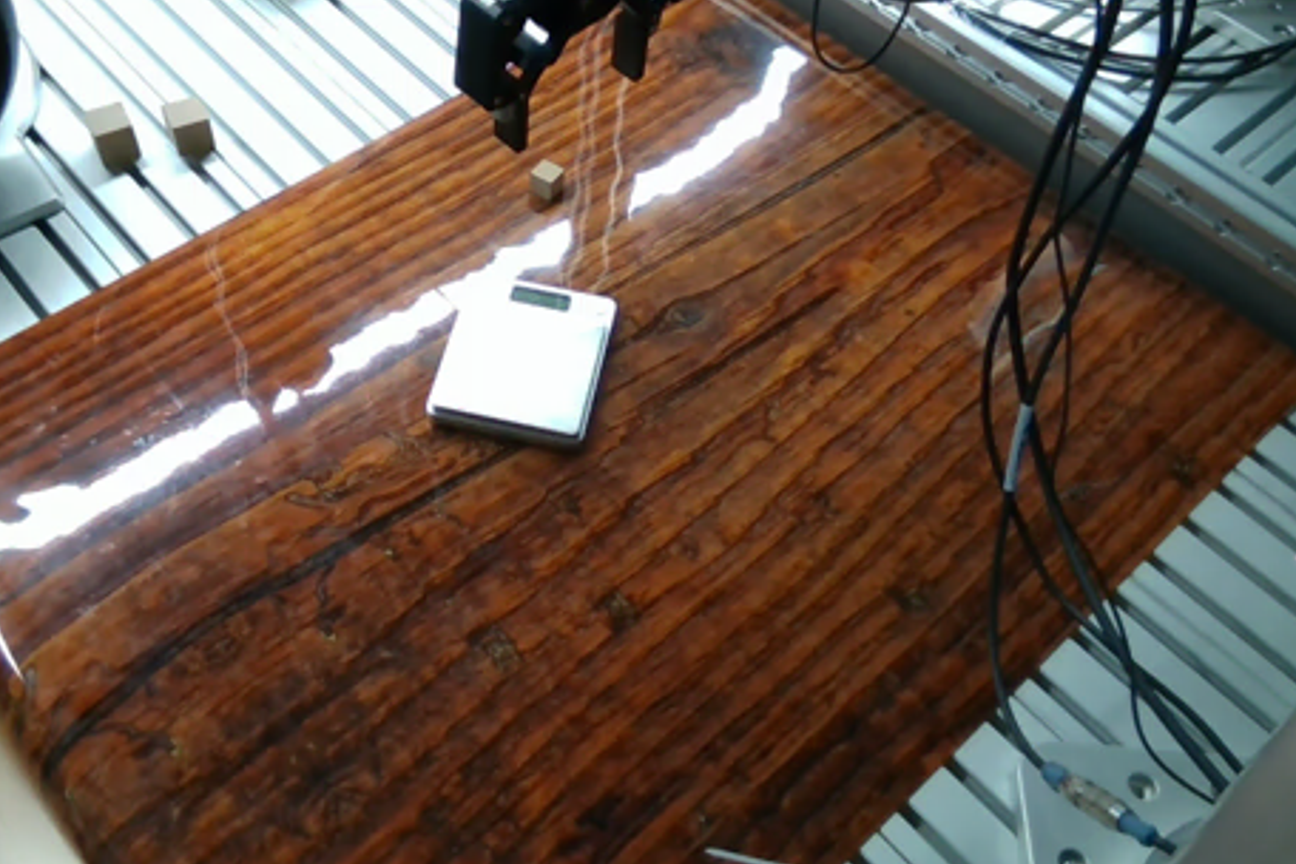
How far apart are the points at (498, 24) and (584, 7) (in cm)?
5.2
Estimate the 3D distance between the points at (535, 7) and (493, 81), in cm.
4.2
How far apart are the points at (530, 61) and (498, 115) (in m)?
0.040
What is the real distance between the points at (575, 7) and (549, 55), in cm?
2.8
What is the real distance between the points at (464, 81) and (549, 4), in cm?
5.8
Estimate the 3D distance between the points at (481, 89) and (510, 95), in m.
0.022
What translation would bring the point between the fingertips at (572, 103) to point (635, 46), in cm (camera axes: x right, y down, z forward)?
3.5, -3.2, -0.1
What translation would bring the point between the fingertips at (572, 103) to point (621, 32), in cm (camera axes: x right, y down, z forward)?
2.7, -4.1, 0.2
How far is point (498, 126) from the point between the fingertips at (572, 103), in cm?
5.5
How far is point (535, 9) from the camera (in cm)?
65.5
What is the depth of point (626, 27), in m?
0.739
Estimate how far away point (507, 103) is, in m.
0.691
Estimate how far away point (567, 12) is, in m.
0.659
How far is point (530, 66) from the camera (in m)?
0.675
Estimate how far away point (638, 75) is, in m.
0.753
